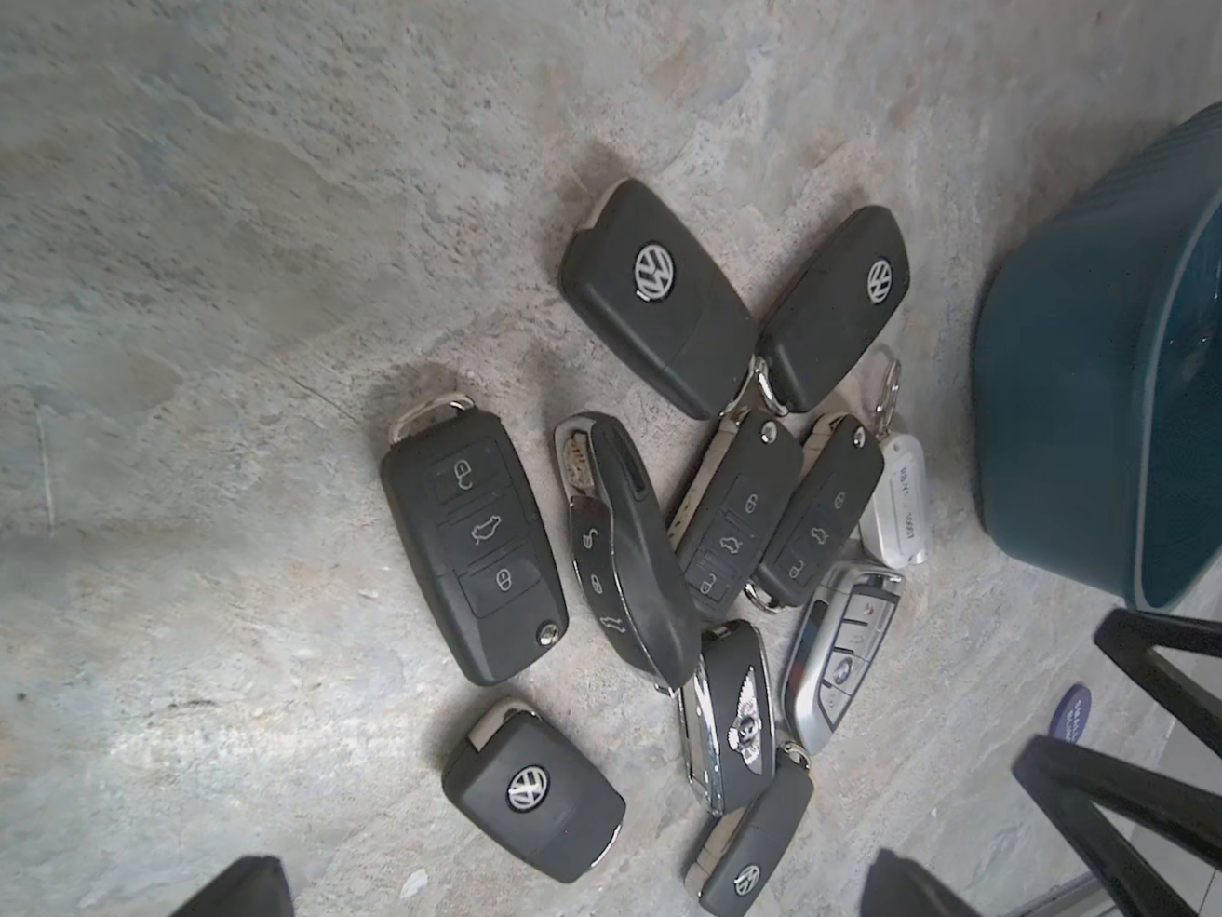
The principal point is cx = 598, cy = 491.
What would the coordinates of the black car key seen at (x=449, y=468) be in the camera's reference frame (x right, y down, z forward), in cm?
[-2.9, -1.2, 14.4]
